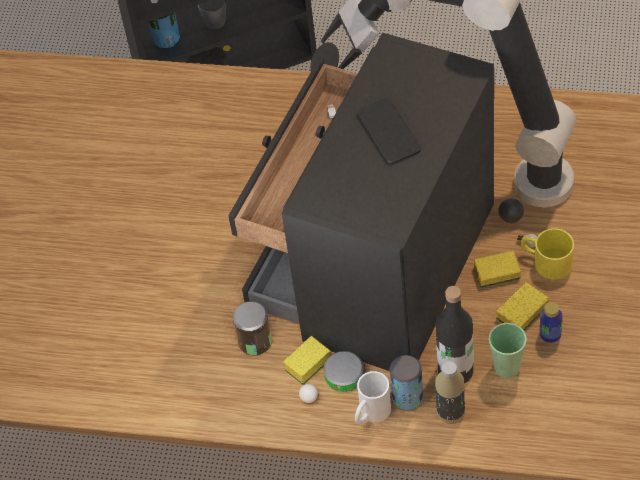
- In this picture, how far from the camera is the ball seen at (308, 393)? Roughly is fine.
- 3.8 m
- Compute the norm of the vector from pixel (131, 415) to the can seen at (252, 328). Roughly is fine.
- 0.3 m
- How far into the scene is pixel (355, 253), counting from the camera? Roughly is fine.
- 3.5 m
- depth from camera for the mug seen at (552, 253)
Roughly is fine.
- 4.0 m
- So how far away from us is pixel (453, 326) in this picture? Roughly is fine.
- 3.6 m
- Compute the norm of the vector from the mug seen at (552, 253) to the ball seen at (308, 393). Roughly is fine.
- 0.6 m
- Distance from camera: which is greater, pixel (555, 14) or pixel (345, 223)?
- Pixel (555, 14)
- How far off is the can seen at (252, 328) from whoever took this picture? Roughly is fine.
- 3.8 m
